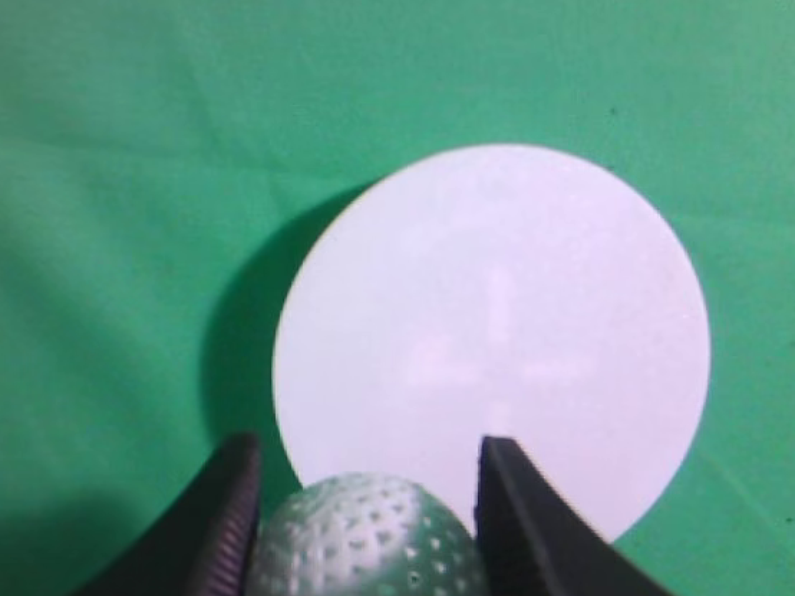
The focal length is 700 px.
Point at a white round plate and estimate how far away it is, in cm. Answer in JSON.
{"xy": [500, 290], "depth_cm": 20.5}
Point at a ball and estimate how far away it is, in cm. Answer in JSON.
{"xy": [366, 576], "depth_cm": 10.1}
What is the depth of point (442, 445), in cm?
20.8
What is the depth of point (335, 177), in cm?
21.4
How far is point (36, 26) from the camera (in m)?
0.22
